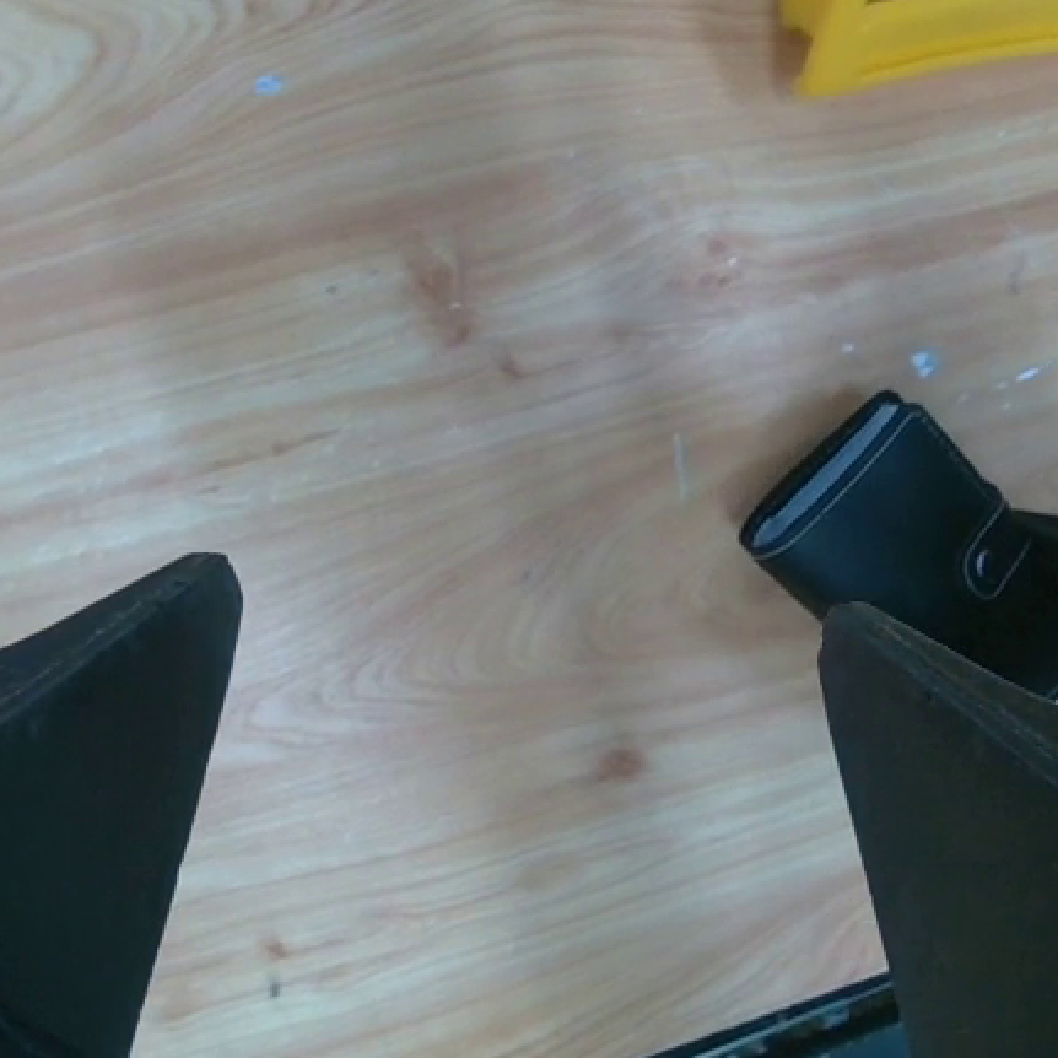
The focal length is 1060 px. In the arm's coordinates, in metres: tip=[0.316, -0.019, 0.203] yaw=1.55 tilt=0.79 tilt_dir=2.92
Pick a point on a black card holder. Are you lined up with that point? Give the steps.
Black card holder: pixel (882, 529)
Where the gripper would land if lowered straight down: (398, 478)
Gap right in the image ≈ 0.143 m
Gap up in the image ≈ -0.013 m
Image right, in the arm's axes = (cos(yaw), sin(yaw)) = (cos(1.55), sin(1.55)) = (0.021, 1.000)
Image up, in the arm's axes = (-sin(yaw), cos(yaw)) = (-1.000, 0.021)
Move = gap right · image right + gap up · image up = 0.143 · (0.021, 1.000) + (-0.013) · (-1.000, 0.021) = (0.016, 0.143) m
Target = tip + move = (0.316, -0.019) + (0.016, 0.143) = (0.332, 0.124) m
Length of the move = √(0.016² + 0.143²) = 0.144 m
Lined up (within 0.02 m)? 0.144 ≥ 0.02, so no
